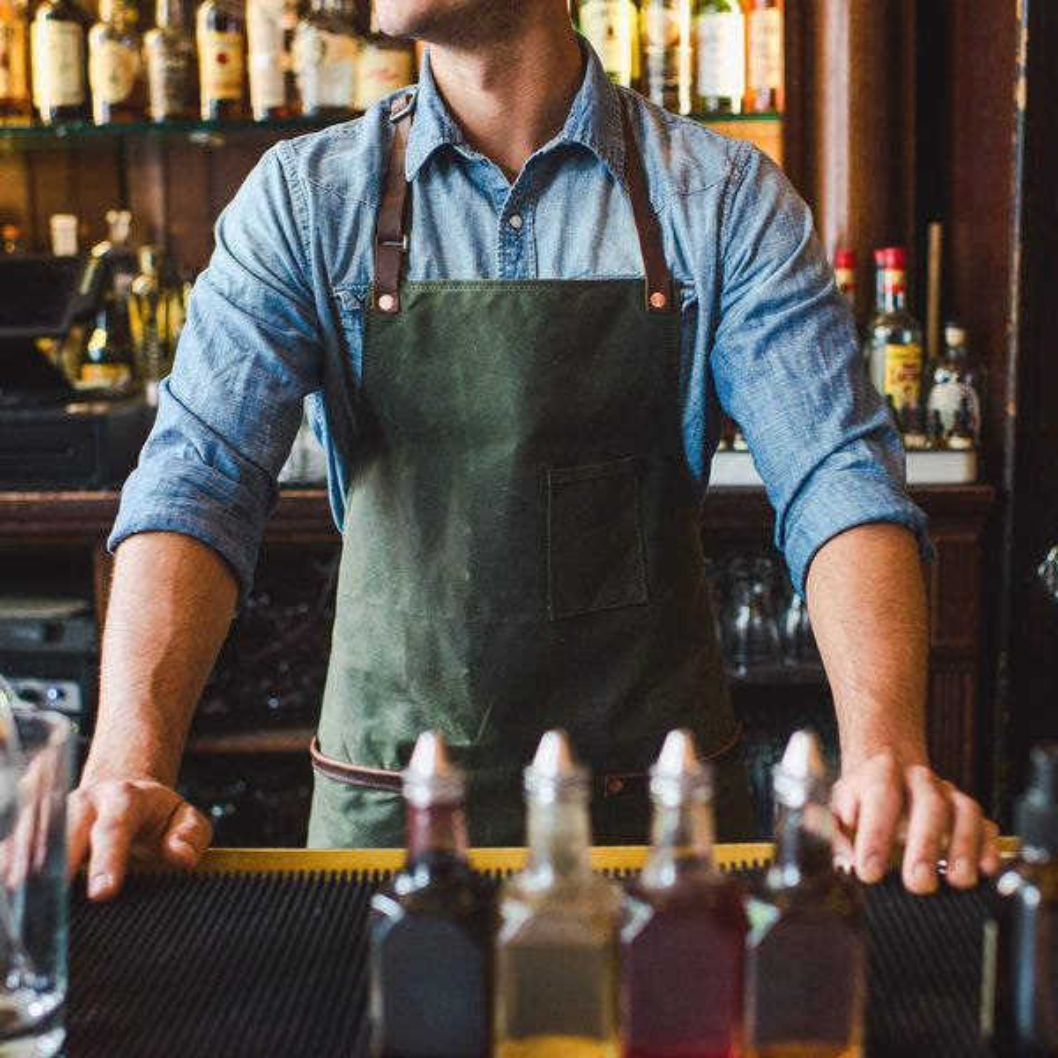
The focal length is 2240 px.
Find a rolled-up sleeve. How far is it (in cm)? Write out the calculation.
Pixel: (235, 381)
Opposite edges: (196, 536), (281, 145)
Size in the image = sqrt((281 - 196)^2 + (536 - 145)^2) = 400 px
Real size: about 31.9 cm
Depth = focal length * real size / size in the image = 2240 * 31.9 / 400 = 178.6 cm
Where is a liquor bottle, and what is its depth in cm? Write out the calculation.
Pixel: (558, 924)
Opposite edges: (558, 730), (558, 1051)
Size in the image = 1051 - 730 = 321 px
Real size: about 15.9 cm
Depth = focal length * real size / size in the image = 2240 * 15.9 / 321 = 111.0 cm
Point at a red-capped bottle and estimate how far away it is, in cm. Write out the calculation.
Pixel: (896, 339)
Opposite edges: (889, 247), (901, 415)
Size in the image = sqrt((901 - 889)^2 + (415 - 247)^2) = 168 px
Real size: about 19.8 cm
Depth = focal length * real size / size in the image = 2240 * 19.8 / 168 = 264.0 cm
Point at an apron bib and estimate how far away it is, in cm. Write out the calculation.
Pixel: (521, 552)
Opposite edges: (505, 843), (626, 119)
Size in the image = sqrt((626 - 505)^2 + (843 - 119)^2) = 734 px
Real size: about 61.4 cm
Depth = focal length * real size / size in the image = 2240 * 61.4 / 734 = 187.4 cm
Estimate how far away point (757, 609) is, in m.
2.620
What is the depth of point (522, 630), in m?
1.863
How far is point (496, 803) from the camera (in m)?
1.854
